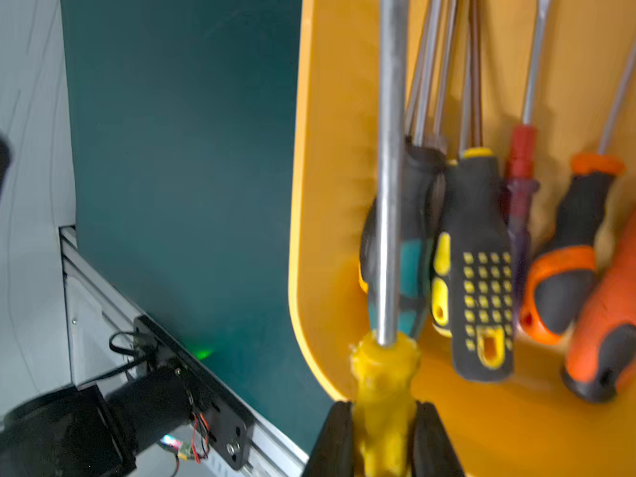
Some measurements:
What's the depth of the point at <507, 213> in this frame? 137 millimetres
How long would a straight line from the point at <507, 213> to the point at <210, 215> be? 248 millimetres
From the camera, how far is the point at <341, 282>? 173 millimetres
